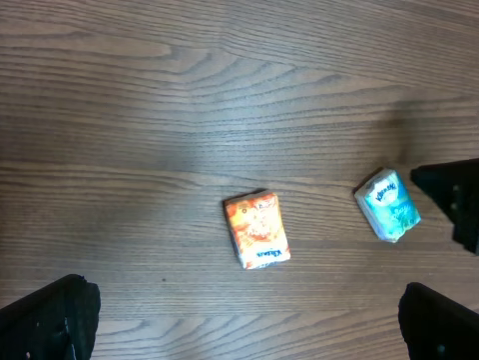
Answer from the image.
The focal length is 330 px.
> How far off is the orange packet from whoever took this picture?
around 32.5 cm
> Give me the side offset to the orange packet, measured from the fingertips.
0.6 cm to the right
